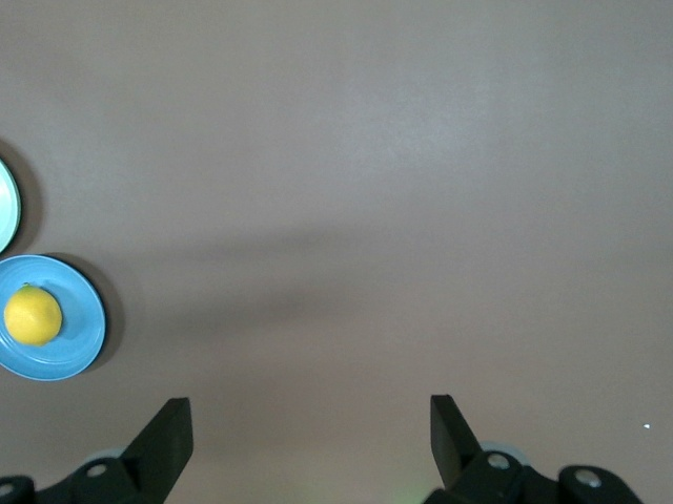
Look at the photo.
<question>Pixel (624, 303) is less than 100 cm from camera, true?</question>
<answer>Yep</answer>
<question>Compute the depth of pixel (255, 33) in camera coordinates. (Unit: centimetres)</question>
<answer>54.2</answer>
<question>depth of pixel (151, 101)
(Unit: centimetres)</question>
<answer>56.4</answer>
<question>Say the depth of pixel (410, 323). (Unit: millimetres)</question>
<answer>605</answer>
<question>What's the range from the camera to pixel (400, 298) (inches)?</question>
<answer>23.6</answer>
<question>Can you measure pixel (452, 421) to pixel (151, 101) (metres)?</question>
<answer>0.592</answer>
